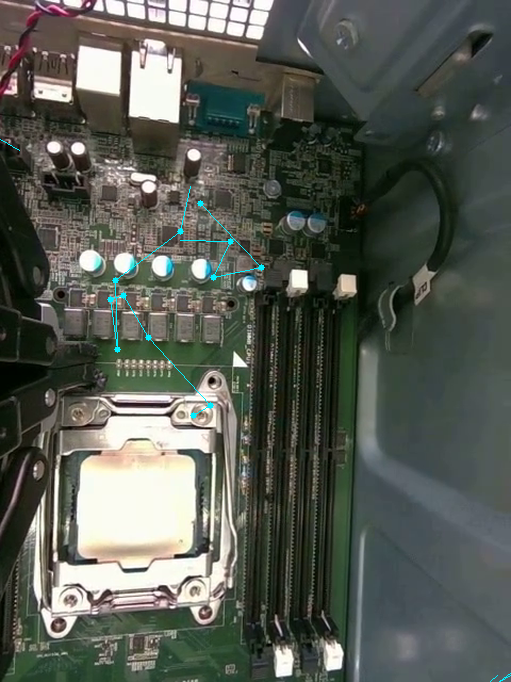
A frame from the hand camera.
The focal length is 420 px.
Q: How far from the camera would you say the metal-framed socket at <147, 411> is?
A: About 16.4 centimeters.
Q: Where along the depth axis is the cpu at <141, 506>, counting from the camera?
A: About 16.0 centimeters.
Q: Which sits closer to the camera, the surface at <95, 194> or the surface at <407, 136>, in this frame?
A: The surface at <407, 136>.
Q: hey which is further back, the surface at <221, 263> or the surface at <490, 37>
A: The surface at <221, 263>.
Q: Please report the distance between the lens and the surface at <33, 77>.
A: About 14.7 centimeters.
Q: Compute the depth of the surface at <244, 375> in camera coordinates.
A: About 17.7 centimeters.
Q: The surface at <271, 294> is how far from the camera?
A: About 16.7 centimeters.
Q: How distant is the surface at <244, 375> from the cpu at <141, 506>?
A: About 6.4 centimeters.
